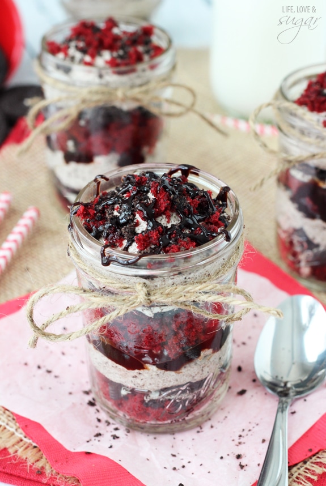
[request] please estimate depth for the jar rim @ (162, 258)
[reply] 32.6 cm
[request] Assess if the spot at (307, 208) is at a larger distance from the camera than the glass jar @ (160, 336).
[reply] yes
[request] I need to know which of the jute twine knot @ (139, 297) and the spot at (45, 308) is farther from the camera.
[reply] the spot at (45, 308)
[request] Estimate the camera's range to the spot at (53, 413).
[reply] 38.9 cm
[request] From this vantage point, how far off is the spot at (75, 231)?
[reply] 35.0 cm
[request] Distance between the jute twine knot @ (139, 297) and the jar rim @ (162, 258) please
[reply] 1.8 cm
